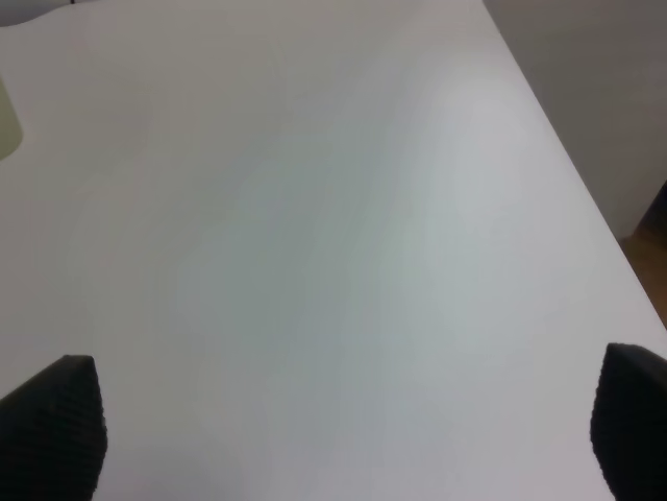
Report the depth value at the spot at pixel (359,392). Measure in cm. 34.9 cm.
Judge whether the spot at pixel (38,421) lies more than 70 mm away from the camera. Yes.
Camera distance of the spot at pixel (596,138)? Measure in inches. 37.8 in.
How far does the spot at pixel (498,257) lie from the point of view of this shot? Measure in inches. 16.1 in.
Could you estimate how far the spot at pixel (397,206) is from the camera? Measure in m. 0.439 m.
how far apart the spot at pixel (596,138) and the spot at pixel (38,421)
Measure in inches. 39.1 in.
